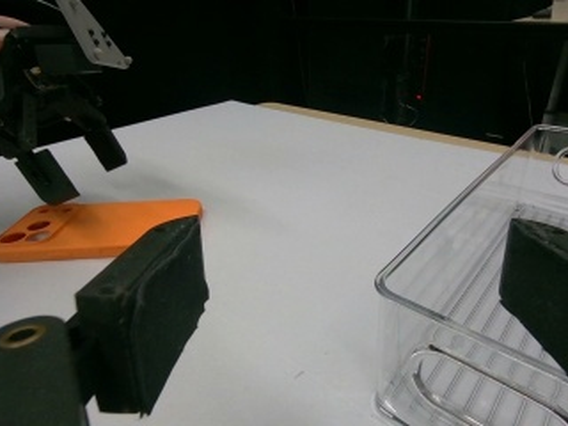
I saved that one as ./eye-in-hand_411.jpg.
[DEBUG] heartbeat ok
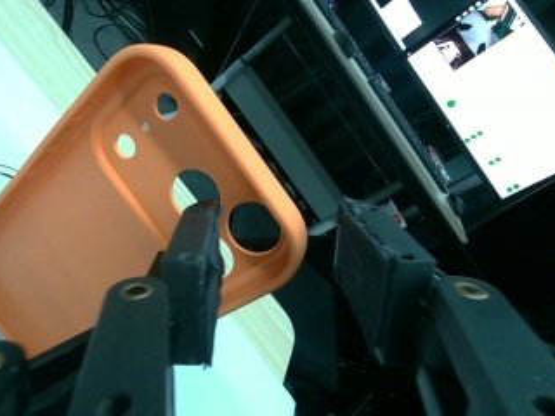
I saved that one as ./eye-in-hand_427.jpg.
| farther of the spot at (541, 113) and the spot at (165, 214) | The spot at (541, 113) |
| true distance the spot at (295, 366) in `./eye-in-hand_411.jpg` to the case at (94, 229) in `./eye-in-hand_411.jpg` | 211 millimetres |
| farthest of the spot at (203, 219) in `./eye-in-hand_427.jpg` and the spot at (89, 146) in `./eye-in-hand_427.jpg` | The spot at (89, 146) in `./eye-in-hand_427.jpg` |
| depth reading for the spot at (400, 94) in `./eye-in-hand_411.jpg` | 2032 millimetres |
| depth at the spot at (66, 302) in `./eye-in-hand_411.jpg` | 267 millimetres |
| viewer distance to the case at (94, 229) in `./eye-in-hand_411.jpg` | 325 millimetres |
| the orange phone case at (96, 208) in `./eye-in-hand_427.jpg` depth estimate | 122 millimetres |
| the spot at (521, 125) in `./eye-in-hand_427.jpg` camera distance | 1262 millimetres |
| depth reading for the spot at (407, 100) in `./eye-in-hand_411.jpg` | 2070 millimetres |
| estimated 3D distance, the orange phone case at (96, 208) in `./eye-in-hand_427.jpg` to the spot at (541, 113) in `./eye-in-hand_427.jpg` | 1453 millimetres |
